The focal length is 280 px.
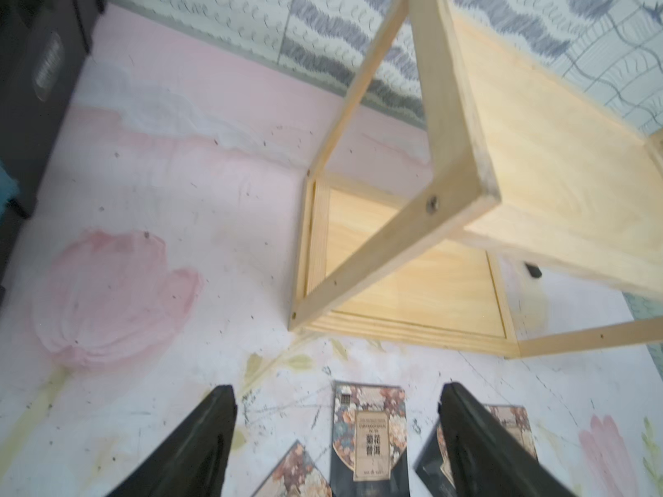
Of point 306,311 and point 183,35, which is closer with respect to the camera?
point 306,311

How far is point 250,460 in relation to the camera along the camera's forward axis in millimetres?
226

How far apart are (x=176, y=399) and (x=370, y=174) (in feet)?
1.084

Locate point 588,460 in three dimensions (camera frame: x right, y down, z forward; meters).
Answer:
(0.336, 0.258, 0.361)

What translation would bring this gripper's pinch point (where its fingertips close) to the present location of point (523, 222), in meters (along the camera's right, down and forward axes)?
(0.080, -0.059, 0.021)

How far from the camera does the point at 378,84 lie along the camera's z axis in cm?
47.1

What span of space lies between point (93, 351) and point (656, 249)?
1.294 feet

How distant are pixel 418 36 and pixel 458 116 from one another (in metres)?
0.074

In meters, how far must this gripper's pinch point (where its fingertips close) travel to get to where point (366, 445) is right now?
0.210

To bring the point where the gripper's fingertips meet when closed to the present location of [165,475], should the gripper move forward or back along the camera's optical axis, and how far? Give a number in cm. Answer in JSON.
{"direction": "back", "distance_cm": 3.5}

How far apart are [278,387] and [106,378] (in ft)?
0.422

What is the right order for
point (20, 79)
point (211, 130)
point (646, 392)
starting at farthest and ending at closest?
point (646, 392)
point (211, 130)
point (20, 79)

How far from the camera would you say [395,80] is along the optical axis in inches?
18.30

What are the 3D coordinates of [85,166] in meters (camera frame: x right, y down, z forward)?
(-0.225, -0.071, 0.259)

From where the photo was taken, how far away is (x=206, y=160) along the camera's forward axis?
12.17 inches

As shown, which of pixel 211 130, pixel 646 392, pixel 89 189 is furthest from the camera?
pixel 646 392

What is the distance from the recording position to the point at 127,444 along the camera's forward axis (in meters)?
0.203

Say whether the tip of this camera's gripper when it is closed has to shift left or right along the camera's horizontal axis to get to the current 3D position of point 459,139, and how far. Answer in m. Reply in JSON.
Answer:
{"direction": "right", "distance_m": 0.044}

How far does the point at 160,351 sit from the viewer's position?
0.230 metres

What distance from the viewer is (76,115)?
0.274 m

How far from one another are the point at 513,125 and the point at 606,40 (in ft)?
1.546

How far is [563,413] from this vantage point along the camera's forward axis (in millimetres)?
377

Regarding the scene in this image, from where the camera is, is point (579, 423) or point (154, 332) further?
point (579, 423)

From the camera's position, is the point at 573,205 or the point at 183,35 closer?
the point at 573,205

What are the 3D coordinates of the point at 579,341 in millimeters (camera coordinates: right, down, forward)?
(272, 95, 300)

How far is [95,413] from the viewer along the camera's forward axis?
0.202 metres

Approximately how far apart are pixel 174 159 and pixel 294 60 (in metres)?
0.261
